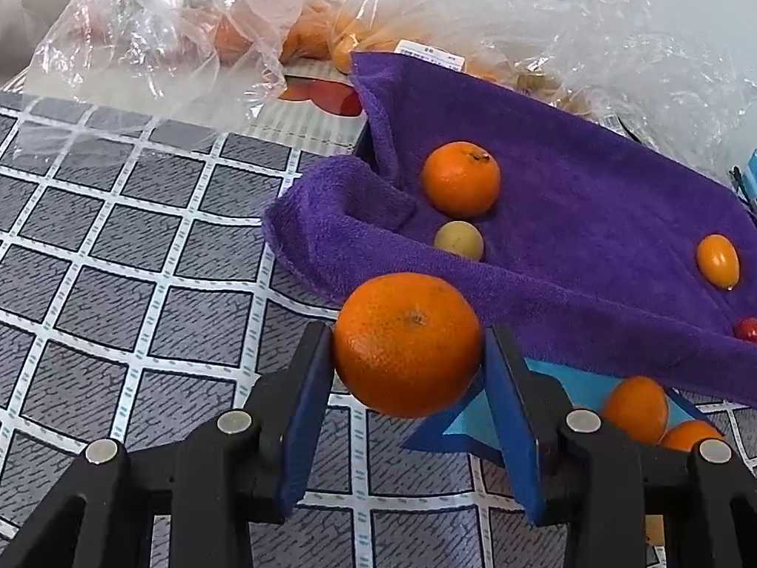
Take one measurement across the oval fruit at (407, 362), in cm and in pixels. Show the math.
True size: about 3.7 cm
Edges: (407, 273), (407, 417)
Size in the image = 417 - 273 = 144 px
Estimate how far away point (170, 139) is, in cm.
22.0
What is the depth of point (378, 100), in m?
0.247
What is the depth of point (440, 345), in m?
0.105
